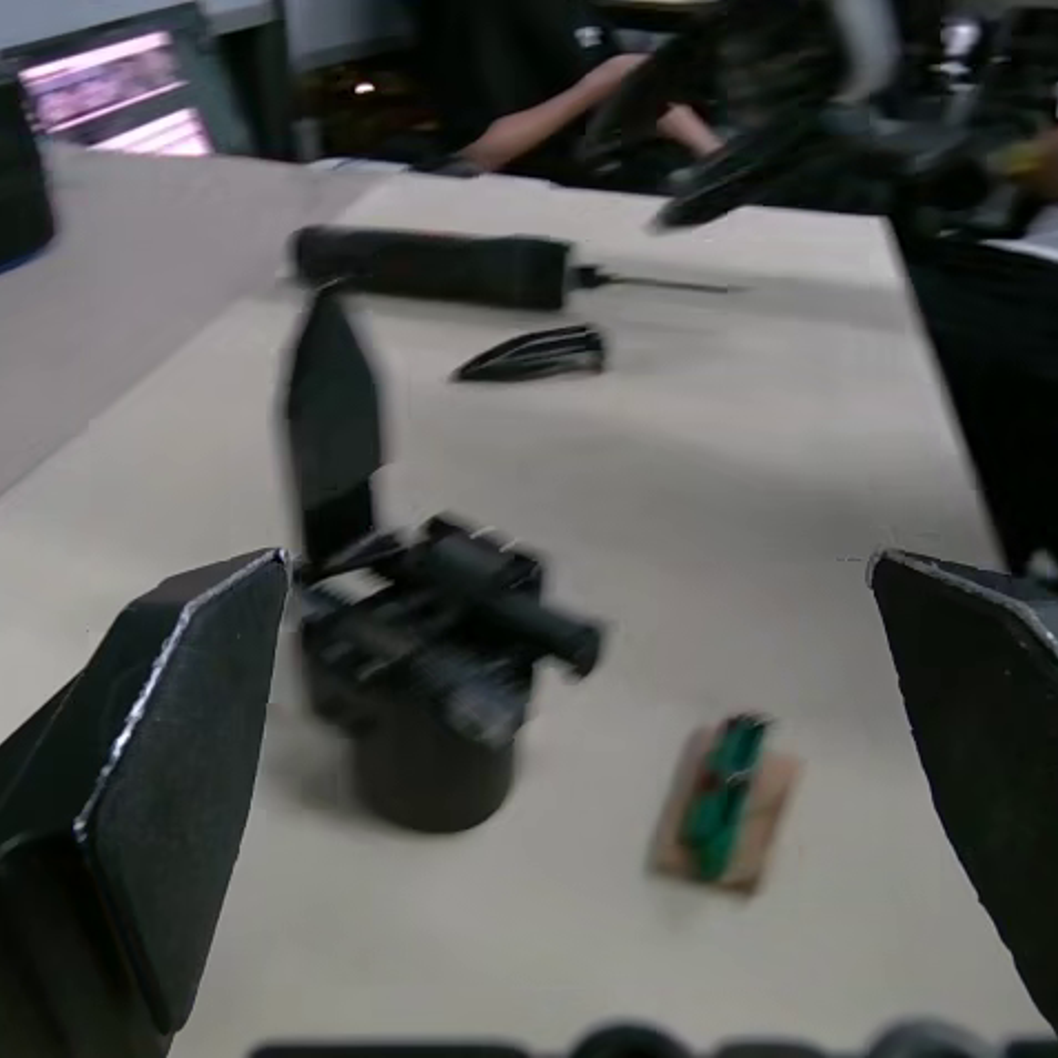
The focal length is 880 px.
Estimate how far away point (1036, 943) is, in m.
0.072
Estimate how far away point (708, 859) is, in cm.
22.0
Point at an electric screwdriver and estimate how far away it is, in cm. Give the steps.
Pixel: (493, 271)
Edge pixels: (507, 306), (512, 235)
Apparent size = sqrt((512 - 507)^2 + (306 - 235)^2) = 71 px
Real size: about 4.0 cm
Depth = focal length * real size / apparent size = 880 * 4.0 / 71 = 49.6 cm
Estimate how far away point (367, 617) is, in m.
0.212
